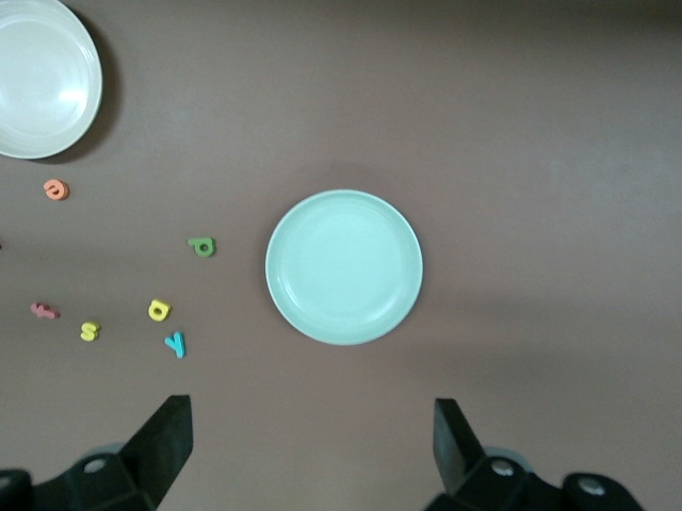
Input: I'd like to know the width of the green plate at 343,267. Use cm. Roughly is fine.
Output: 20
Input: The green plate at 343,267 — depth (cm)? Roughly is fine.
Output: 55
Input: Taking depth into account, what's the distance between the cream plate at 43,80 and the green plate at 343,267 (cm)? Roughly is fine.
Output: 45
Input: Distance of the cream plate at 43,80 from the lens (cm)? Roughly is fine.
Output: 52
